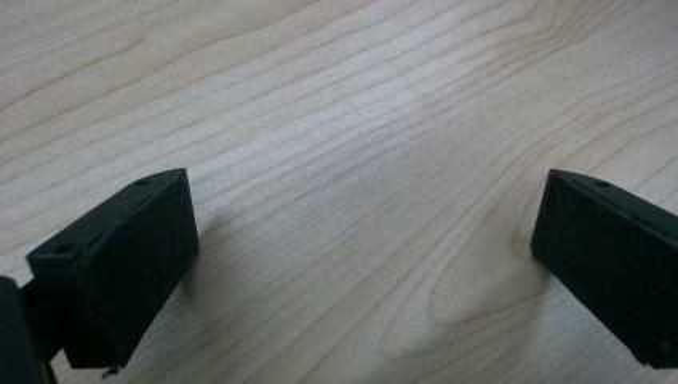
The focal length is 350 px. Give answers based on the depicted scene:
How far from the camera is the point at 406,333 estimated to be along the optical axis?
8.7 centimetres

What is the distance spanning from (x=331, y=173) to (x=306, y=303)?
3.8cm

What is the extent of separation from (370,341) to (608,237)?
0.185 ft

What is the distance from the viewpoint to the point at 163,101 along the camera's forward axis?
112mm

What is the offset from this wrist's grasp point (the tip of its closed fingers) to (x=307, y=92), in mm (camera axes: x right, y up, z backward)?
(-20, 35, -3)

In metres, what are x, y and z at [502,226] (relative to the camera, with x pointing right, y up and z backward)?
(0.046, -0.010, -0.098)

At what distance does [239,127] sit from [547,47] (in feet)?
0.367

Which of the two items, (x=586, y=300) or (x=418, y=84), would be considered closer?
(x=586, y=300)

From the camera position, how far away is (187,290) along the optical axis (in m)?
0.091

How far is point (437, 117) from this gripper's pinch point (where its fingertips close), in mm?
34

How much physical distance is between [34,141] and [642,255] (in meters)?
0.156

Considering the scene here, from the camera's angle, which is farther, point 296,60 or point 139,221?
point 296,60

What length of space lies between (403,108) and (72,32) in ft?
0.395

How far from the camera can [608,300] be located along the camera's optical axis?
67mm

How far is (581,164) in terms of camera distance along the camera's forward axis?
10.6 centimetres

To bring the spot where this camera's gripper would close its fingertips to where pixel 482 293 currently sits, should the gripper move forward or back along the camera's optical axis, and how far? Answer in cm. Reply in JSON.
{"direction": "back", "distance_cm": 2.0}

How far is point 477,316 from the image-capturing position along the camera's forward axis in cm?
8.9

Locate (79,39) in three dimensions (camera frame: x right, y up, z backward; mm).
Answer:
(-92, 54, -122)

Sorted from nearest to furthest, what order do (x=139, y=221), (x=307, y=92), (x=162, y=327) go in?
(x=139, y=221) < (x=162, y=327) < (x=307, y=92)

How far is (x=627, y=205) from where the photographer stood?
0.211 ft

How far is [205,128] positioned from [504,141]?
3.70 inches

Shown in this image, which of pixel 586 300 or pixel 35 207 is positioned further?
pixel 35 207

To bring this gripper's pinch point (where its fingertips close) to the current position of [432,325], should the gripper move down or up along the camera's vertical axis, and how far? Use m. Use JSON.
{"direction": "down", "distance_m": 0.032}

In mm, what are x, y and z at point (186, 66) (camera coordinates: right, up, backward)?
(-52, 43, -118)

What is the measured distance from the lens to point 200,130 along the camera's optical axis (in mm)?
109

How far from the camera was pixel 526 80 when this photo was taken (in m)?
0.118

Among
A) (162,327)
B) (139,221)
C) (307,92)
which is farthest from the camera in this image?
(307,92)
